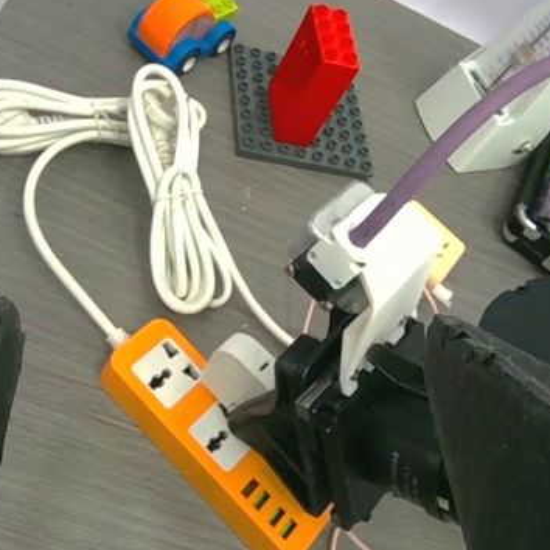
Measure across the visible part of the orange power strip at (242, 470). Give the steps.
True size ≈ 15.9 cm
Edge pixels: (125, 341), (310, 546)
Size in the image = √((310 - 125)² + (546 - 341)²) = 276 px
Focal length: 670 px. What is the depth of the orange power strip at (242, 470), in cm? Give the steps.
Distance = focal length × true size / size in the image = 670 × 15.9 / 276 = 38.6 cm
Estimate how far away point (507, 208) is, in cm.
65.4
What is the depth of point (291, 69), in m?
0.552
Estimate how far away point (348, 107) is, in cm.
63.0
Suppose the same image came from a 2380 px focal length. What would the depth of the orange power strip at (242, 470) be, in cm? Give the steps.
Distance = focal length × true size / size in the image = 2380 × 15.9 / 276 = 137.1 cm
